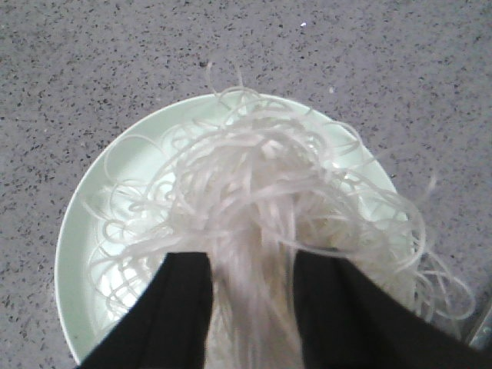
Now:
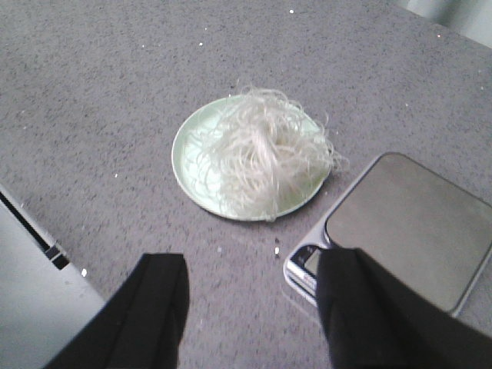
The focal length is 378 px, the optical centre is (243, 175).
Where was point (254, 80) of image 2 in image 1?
[247, 49]
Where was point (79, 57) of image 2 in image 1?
out of view
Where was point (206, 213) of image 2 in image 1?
out of view
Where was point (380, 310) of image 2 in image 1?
on the gripper
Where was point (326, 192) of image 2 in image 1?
hidden
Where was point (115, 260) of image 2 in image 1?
out of view
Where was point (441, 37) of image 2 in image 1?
out of view
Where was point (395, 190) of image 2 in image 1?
out of view
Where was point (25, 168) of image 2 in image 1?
out of view
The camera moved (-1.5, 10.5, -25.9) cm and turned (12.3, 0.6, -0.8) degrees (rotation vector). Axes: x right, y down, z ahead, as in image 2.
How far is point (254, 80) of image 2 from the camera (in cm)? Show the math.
In image 1: (247, 49)
Lens distortion: small
Without the rotation = (247, 49) rotated by (-12.3, -0.6, 0.8) degrees = (244, 134)
Shift in y = 134 - 80 = 54 px
Pixels from centre = 134 - 175 = -41 px
Depth = (focal length * move down - pixels from centre * move ahead) / shift = (378 * 10.5 - (-41) * (-25.9)) / 54 = (3969 - 1061.9) / 54 = 2907.1 / 54 = 53.8 cm
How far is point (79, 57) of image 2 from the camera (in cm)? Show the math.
In image 1: out of view, so can't triangulate
Estimated depth: about 56.3 cm
